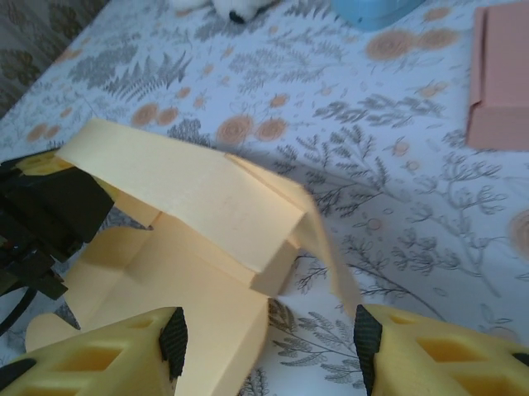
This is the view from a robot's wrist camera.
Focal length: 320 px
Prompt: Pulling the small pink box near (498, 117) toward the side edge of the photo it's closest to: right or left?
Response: right

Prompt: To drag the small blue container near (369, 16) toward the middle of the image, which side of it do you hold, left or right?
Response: left

